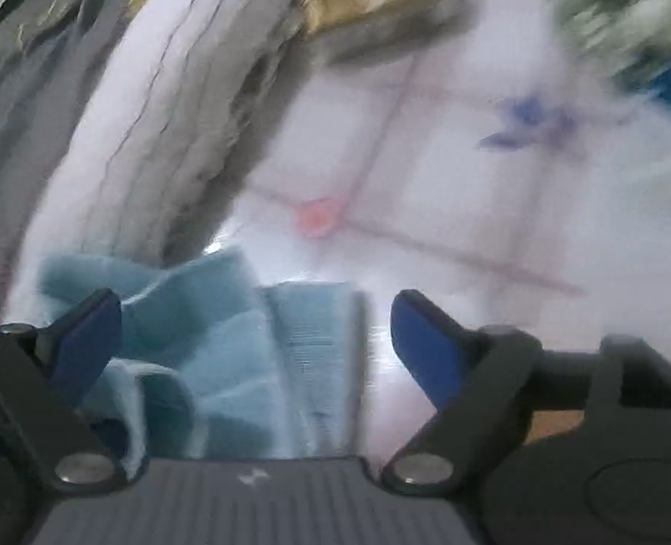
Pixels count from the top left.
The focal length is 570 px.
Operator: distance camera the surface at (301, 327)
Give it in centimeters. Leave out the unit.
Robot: 21.2
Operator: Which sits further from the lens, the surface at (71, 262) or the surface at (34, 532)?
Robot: surface at (71, 262)
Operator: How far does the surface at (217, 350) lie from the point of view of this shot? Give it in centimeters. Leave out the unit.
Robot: 19.9
